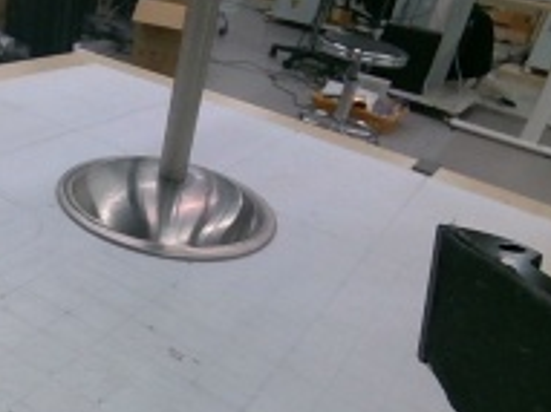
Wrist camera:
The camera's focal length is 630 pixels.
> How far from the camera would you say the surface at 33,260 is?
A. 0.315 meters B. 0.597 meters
A. 0.315 meters
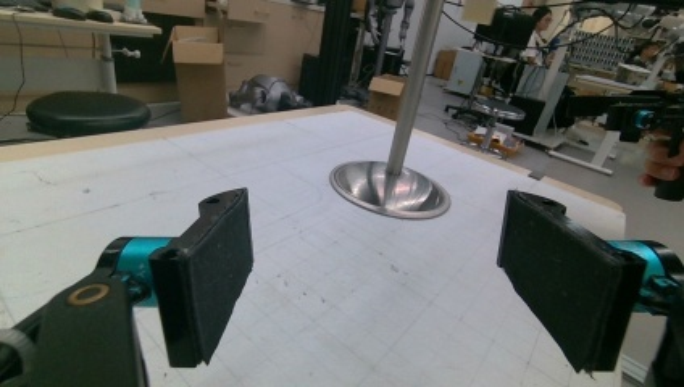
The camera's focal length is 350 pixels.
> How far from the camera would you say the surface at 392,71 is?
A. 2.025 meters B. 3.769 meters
B. 3.769 meters
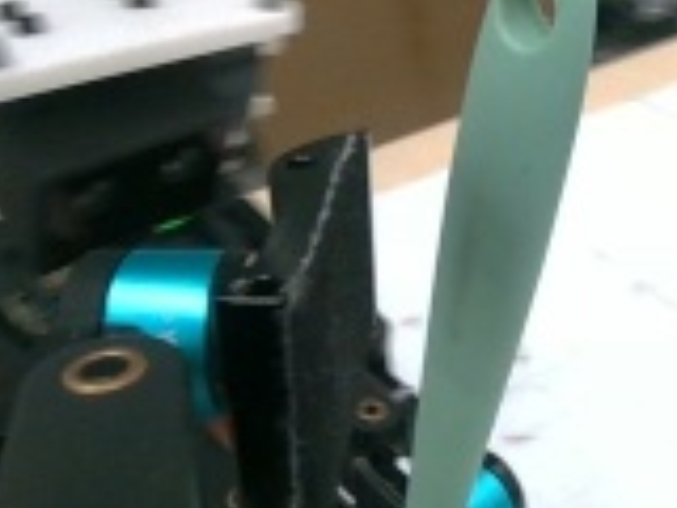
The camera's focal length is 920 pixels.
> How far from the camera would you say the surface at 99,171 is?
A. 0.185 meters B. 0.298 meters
A. 0.185 meters
